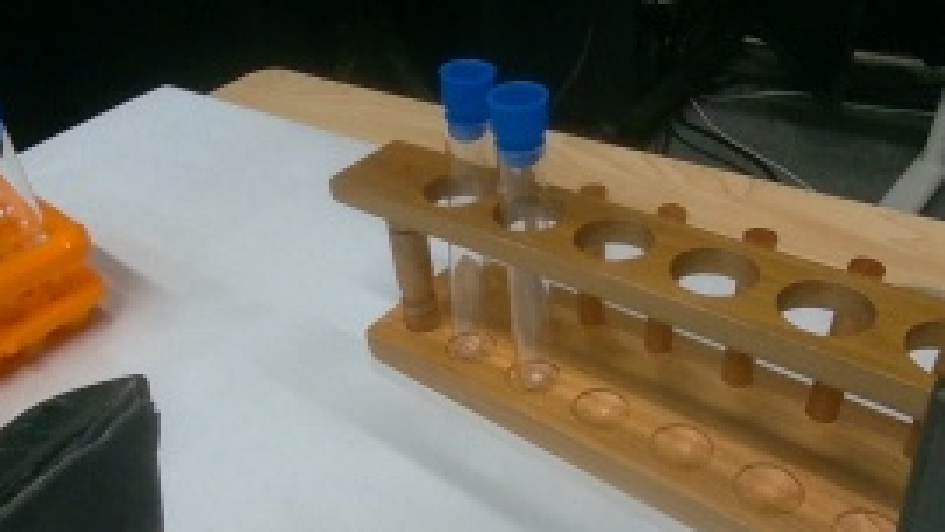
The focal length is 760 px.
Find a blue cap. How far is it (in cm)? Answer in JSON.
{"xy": [519, 96], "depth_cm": 20.9}
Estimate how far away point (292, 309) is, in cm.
35.8
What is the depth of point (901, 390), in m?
0.17
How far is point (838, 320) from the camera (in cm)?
19.6
